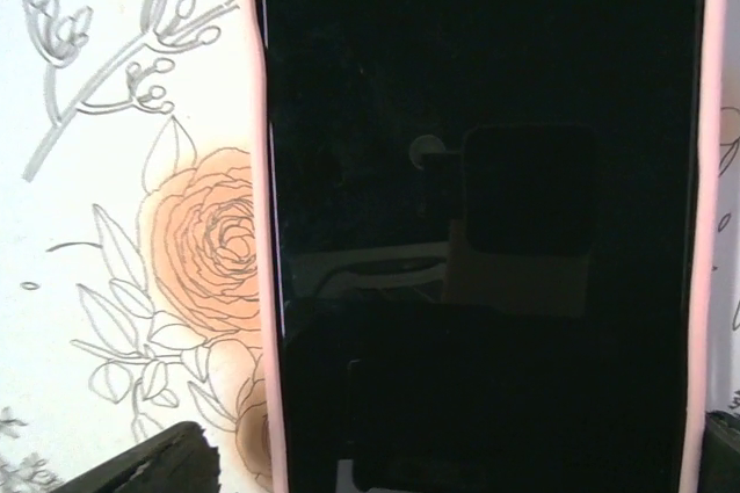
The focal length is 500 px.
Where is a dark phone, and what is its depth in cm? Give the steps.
Location: (480, 108)
Edge pixels: (281, 264), (688, 264)
Apparent size = 688 - 281 = 407 px
Physical size ≈ 7.6 cm
Distance = focal length × physical size / apparent size = 500 × 7.6 / 407 = 9.3 cm
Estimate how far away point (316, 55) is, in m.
0.090
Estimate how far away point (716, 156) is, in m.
0.086
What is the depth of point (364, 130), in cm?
9.1
